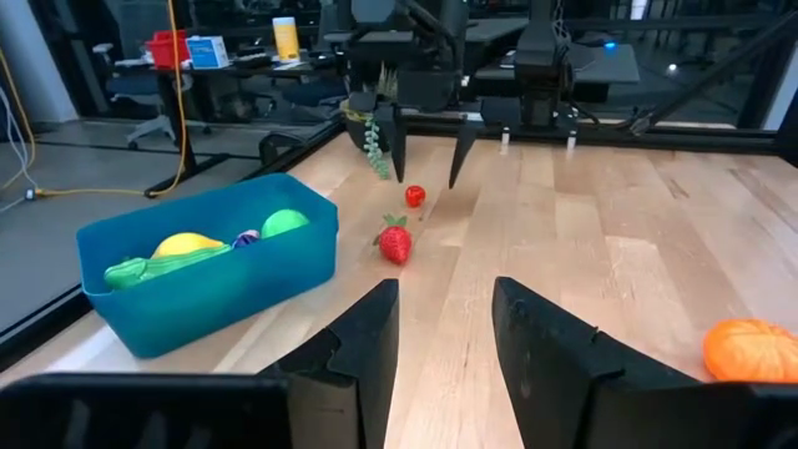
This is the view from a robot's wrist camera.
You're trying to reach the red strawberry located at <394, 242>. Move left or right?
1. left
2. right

1. left

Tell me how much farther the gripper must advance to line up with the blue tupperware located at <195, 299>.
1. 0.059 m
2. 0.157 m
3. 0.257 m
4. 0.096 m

2. 0.157 m

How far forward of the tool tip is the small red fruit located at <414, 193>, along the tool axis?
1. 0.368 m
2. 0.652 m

1. 0.368 m

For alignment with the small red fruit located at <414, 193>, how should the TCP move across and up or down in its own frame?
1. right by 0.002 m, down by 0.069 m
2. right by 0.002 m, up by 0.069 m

1. right by 0.002 m, down by 0.069 m

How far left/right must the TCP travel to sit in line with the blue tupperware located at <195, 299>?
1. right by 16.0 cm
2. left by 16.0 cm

2. left by 16.0 cm

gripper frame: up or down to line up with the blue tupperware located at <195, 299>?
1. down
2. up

1. down

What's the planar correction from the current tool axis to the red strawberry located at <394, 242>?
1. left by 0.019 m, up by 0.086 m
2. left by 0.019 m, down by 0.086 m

2. left by 0.019 m, down by 0.086 m

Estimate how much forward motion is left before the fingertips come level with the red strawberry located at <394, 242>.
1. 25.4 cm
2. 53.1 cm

1. 25.4 cm

